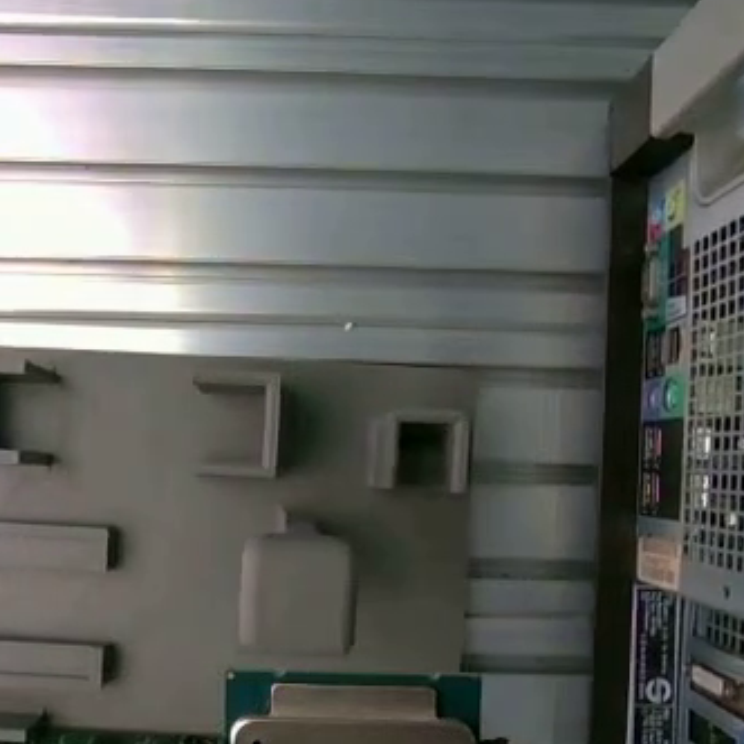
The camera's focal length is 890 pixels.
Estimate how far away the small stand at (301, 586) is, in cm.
22.2
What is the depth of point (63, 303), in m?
0.365
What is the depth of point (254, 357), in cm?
36.5
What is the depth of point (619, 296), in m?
0.346
